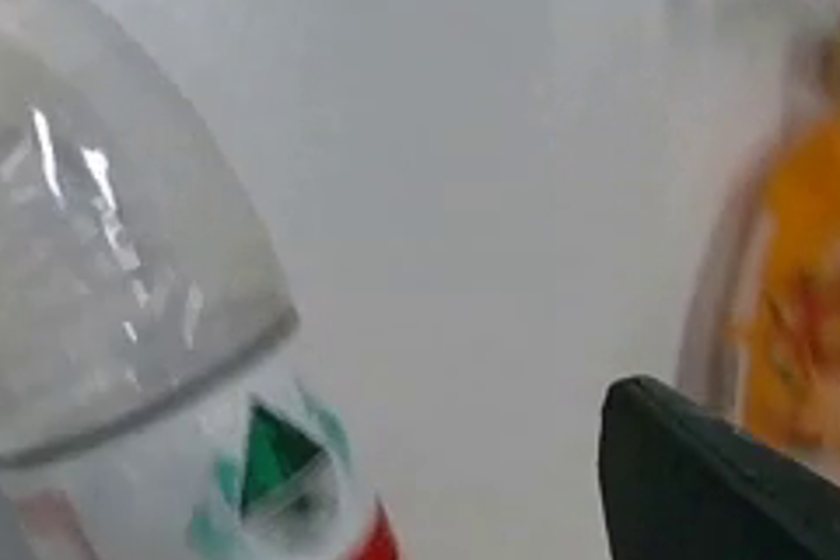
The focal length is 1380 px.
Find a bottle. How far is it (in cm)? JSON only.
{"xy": [99, 292], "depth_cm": 23.0}
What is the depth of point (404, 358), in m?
0.31
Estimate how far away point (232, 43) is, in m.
0.29
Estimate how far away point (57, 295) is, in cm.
23.1
